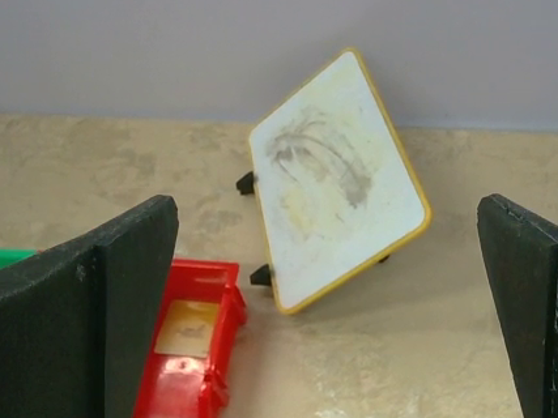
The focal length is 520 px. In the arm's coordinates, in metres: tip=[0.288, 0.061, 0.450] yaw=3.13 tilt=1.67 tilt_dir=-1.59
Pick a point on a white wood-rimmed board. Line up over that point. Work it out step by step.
White wood-rimmed board: at (343, 200)
Going straight down, the gripper lands: below the image
Error right in the image ≈ -0.015 m
Error up in the image ≈ 0.275 m
Image right, in the arm's axes = (cos(yaw), sin(yaw)) = (cos(3.13), sin(3.13)) = (-1.000, 0.012)
Image up, in the arm's axes = (-sin(yaw), cos(yaw)) = (-0.012, -1.000)
Move = error right · image right + error up · image up = -0.015 · (-1.000, 0.012) + 0.275 · (-0.012, -1.000) = (0.012, -0.275) m
New position = tip + move = (0.288, 0.061) + (0.012, -0.275) = (0.300, -0.214) m
Distance to move = √(0.012² + (-0.275)²) = 0.275 m
Lined up to begin with (within 0.02 m)? 0.275 ≥ 0.02, so no
